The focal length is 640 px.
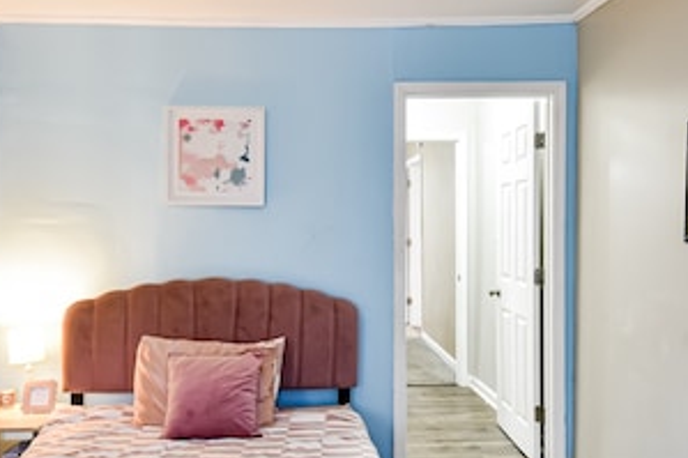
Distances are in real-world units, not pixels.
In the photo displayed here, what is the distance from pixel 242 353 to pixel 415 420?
86.7 inches

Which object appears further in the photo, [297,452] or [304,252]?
[304,252]

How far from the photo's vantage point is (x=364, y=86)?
11.3ft

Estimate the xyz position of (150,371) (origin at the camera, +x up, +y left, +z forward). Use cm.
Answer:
(-65, 89, 287)

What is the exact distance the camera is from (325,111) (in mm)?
3427

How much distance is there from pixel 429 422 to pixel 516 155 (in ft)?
6.46

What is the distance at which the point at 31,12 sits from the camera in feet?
10.6

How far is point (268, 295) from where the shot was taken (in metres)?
3.28

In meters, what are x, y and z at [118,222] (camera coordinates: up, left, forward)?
(0.04, 1.20, 3.30)

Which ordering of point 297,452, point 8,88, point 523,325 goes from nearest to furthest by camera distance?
point 297,452
point 8,88
point 523,325

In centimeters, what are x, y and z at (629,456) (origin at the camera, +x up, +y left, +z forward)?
(-103, -127, 300)

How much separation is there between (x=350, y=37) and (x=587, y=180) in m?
1.44

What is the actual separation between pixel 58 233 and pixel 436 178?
491 cm

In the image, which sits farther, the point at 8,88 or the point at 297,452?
the point at 8,88

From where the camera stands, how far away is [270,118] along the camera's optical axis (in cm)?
339

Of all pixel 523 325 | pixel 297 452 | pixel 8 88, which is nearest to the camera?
pixel 297 452

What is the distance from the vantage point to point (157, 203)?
3328 millimetres

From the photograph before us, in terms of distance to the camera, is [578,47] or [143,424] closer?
[143,424]

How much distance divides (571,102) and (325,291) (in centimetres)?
165

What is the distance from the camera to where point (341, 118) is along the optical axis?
3.44m

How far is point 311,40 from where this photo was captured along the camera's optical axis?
11.2ft

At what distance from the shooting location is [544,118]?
364cm

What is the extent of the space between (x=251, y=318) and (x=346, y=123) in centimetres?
115
